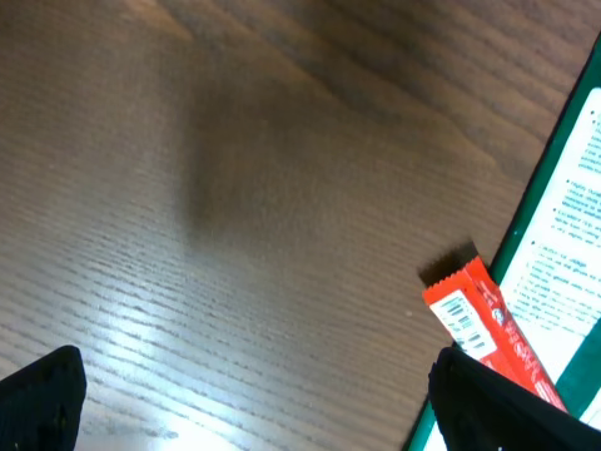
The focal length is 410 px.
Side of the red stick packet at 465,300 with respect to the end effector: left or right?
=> Right
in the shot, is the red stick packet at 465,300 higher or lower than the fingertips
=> Higher
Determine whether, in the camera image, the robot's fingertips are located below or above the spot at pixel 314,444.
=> Above
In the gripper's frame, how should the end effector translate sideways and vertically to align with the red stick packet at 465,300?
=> 0.099 m to the right, then 0.043 m down
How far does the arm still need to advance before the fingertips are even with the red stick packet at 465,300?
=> 0.085 m
